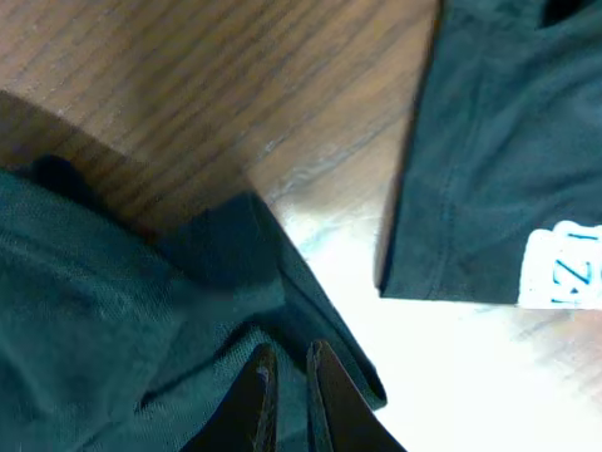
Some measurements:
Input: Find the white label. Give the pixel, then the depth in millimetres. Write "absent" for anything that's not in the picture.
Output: <570, 266>, 140 millimetres
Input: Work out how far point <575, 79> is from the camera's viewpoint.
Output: I'd estimate 124 millimetres.
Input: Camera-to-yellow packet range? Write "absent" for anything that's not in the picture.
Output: absent
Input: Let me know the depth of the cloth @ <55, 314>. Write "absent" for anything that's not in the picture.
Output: That's 128 millimetres.
